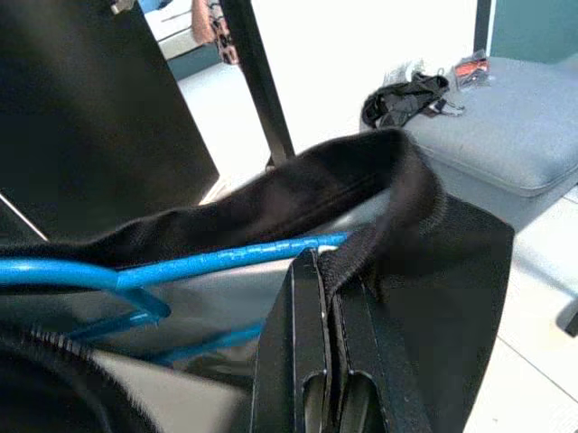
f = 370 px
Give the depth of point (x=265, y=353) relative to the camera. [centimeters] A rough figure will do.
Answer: 7
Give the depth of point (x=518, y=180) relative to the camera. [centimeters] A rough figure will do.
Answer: 84
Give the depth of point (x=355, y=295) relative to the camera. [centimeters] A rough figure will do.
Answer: 8
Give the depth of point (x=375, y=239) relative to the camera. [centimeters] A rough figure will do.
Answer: 9
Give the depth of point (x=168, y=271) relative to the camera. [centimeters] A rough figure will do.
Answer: 10
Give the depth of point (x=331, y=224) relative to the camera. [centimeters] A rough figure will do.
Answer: 12
